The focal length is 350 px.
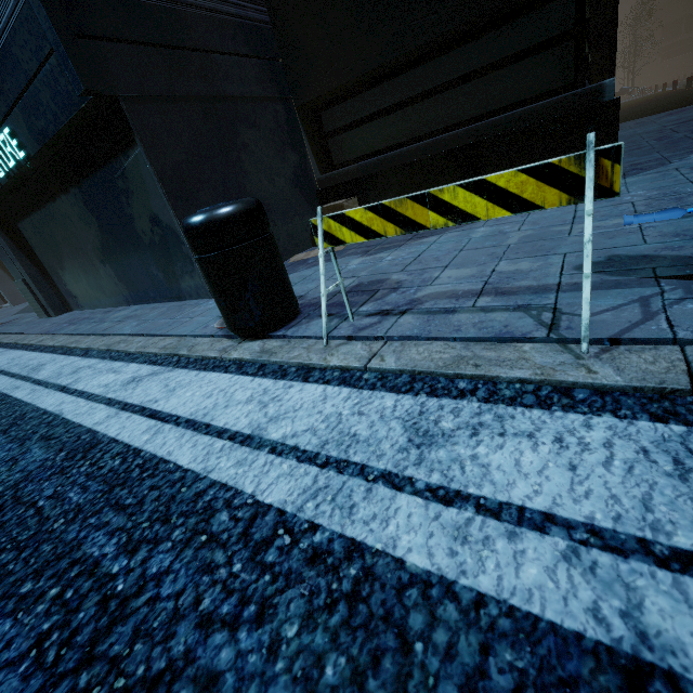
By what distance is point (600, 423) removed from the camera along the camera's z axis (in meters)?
1.15

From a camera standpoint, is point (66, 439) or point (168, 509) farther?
point (66, 439)

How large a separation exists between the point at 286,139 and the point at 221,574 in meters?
5.78

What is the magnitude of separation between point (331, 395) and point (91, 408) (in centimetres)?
182

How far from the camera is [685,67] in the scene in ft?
198

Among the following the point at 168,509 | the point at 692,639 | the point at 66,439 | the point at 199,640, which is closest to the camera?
the point at 692,639

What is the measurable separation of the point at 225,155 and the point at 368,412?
14.2 ft

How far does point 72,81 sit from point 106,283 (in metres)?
3.28

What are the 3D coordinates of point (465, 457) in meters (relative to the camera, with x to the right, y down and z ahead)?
(0.39, 0.37, 1.14)

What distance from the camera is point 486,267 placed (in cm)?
255

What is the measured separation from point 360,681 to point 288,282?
2326 millimetres

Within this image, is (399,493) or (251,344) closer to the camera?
(399,493)

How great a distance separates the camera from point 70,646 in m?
0.95

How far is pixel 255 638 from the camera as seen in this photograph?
84 cm

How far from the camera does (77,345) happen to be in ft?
13.8

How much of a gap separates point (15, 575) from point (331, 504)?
1.17 m

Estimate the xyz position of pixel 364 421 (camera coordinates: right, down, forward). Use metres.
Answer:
(0.07, 0.32, 1.45)

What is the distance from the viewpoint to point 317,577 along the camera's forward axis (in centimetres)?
93

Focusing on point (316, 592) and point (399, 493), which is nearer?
point (316, 592)

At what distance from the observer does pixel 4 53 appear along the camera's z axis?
3.63m

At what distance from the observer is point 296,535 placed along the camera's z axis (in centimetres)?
106

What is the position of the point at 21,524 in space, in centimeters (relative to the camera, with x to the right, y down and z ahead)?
(-139, 76, 148)

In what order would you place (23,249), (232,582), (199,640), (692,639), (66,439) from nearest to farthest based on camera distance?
1. (692,639)
2. (199,640)
3. (232,582)
4. (66,439)
5. (23,249)
